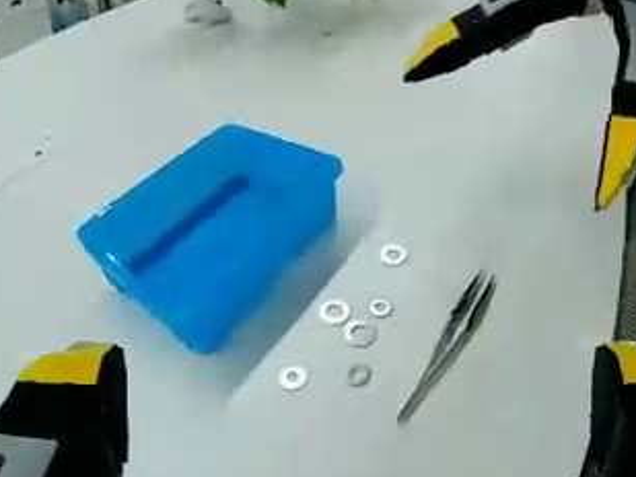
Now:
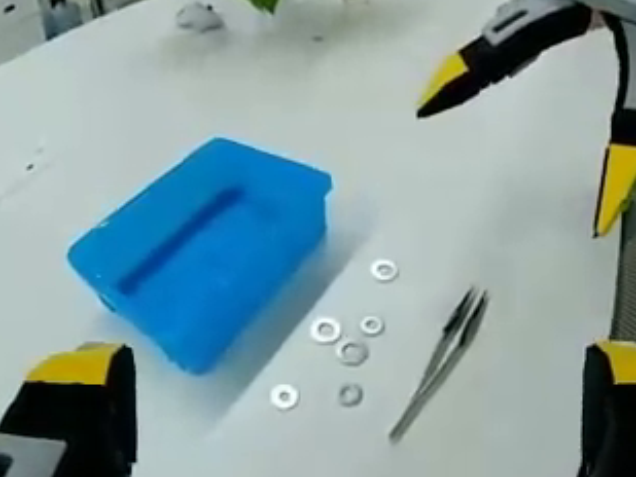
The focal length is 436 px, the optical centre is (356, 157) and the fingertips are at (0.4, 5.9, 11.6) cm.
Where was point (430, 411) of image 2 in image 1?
[438, 393]
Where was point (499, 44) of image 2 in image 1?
[493, 14]
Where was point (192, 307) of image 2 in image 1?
[200, 289]
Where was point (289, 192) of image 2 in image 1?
[299, 176]
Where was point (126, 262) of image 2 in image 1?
[135, 243]
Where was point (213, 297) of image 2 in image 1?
[221, 279]
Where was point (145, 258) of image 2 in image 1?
[154, 240]
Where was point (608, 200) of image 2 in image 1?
[610, 171]
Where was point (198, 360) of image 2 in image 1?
[205, 341]
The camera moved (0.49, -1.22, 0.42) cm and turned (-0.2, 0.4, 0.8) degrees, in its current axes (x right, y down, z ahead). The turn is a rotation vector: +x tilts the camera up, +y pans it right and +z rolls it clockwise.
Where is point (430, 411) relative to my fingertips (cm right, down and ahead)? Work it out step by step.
Same point in image 1: (438, 393)
Lens distortion: too large to triangulate
Estimated depth ~ 21.6 cm
Right of the camera ~ 4.2 cm
Down from the camera ~ 14.6 cm
From the fingertips = (right, down, depth) - fingertips = (4.2, 14.6, 21.6) - (0.4, 5.9, 11.6) = (3.8, 8.7, 10.0) cm
Is that point where the fingertips would close? no
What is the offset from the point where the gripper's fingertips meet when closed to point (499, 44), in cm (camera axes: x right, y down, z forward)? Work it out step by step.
Same point in image 1: (493, 14)
Lens distortion: too large to triangulate
Estimated depth ~ 26.6 cm
Right of the camera ~ 9.3 cm
Down from the camera ~ -7.3 cm
From the fingertips = (right, down, depth) - fingertips = (9.3, -7.3, 26.6) - (0.4, 5.9, 11.6) = (8.9, -13.2, 15.0) cm
Is that point where the fingertips would close? no
